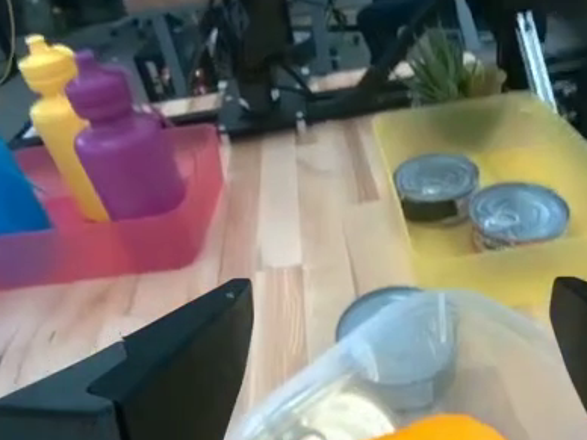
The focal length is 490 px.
State how much farther from the camera point (543, 227) is than point (194, 363). (in mm)
=> 298 mm
